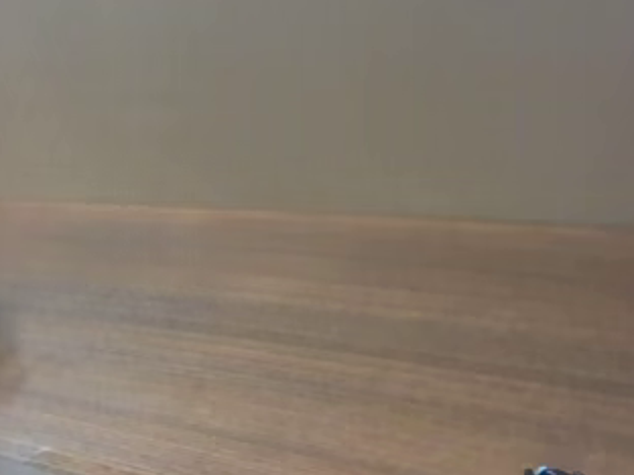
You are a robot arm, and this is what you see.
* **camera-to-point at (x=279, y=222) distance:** 26 inches.
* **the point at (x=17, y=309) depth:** 21 inches.
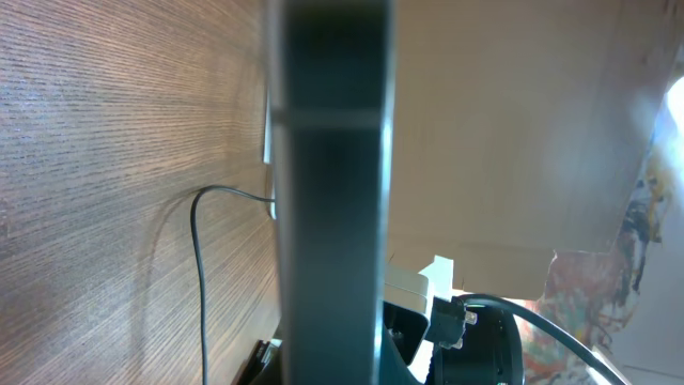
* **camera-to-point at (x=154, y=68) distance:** 9 inches.
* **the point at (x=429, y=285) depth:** 6 inches.
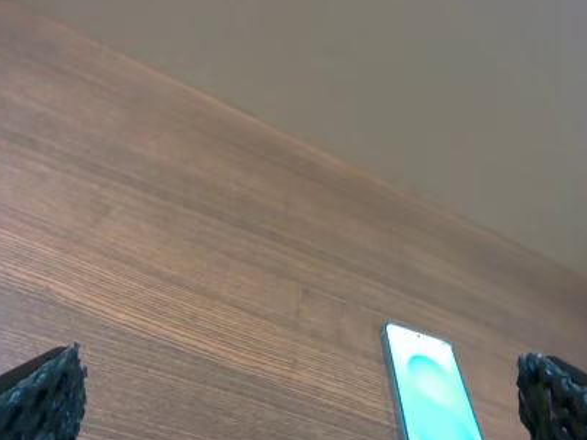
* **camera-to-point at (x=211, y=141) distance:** 20 inches.
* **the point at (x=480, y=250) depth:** 24 inches.
